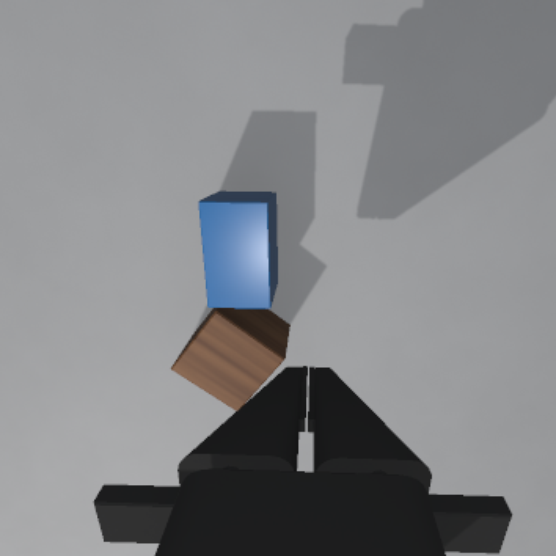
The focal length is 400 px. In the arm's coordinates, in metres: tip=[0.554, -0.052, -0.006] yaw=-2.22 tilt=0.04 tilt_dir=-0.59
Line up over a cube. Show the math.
Cube: pixel (234, 352)
Spot straight below the gripper: (310, 313)
Gap right in the picture ≈ -0.034 m
Gap up in the picture ≈ -0.005 m
Picture right, in the arm's axes = (cos(yaw), sin(yaw)) = (cos(-2.22), sin(-2.22)) = (-0.605, -0.797)
Picture up, in the arm's axes = (-sin(yaw), cos(yaw)) = (0.797, -0.605)
Move = gap right × picture right + gap up × picture up = -0.034 × (-0.605, -0.797) + (-0.005) × (0.797, -0.605) = (0.017, 0.030) m
New position = tip + move = (0.554, -0.052) + (0.017, 0.030) = (0.571, -0.022) m
Length of the move = √(0.017² + 0.030²) = 0.034 m
Lined up already (within 0.02 m)? 0.034 ≥ 0.02, so no
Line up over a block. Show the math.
Block: pixel (239, 248)
Spot straight below the gripper: (310, 313)
Gap right in the picture ≈ -0.030 m
Gap up in the picture ≈ 0.043 m
Picture right, in the arm's axes = (cos(yaw), sin(yaw)) = (cos(-2.22), sin(-2.22)) = (-0.605, -0.797)
Picture up, in the arm's axes = (-sin(yaw), cos(yaw)) = (0.797, -0.605)
Move = gap right × picture right + gap up × picture up = -0.030 × (-0.605, -0.797) + 0.043 × (0.797, -0.605) = (0.052, -0.002) m
New position = tip + move = (0.554, -0.052) + (0.052, -0.002) = (0.606, -0.054) m
Length of the move = √(0.052² + (-0.002)²) = 0.052 m
Lined up already (within 0.02 m)? 0.052 ≥ 0.02, so no
